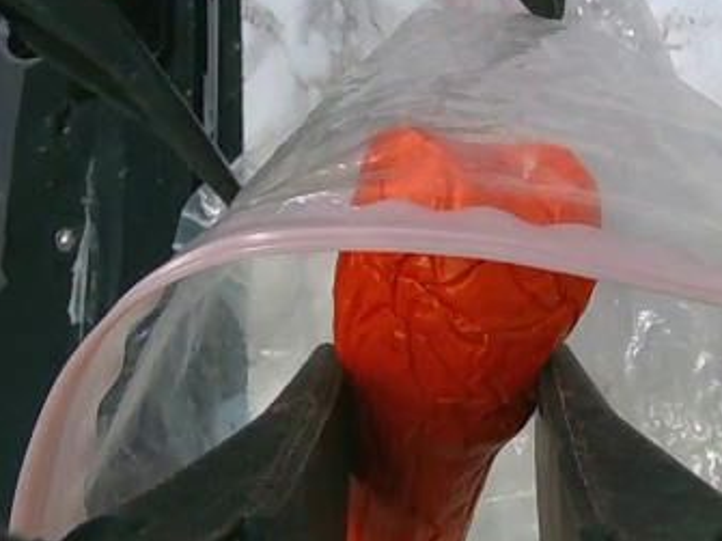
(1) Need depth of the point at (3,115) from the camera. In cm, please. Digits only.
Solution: 52.5
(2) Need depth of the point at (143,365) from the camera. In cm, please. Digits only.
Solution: 38.7
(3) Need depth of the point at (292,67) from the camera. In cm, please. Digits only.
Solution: 40.8
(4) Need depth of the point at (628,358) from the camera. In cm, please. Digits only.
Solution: 26.9
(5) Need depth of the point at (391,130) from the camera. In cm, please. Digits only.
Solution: 12.7
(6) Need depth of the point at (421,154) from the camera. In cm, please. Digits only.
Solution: 11.8
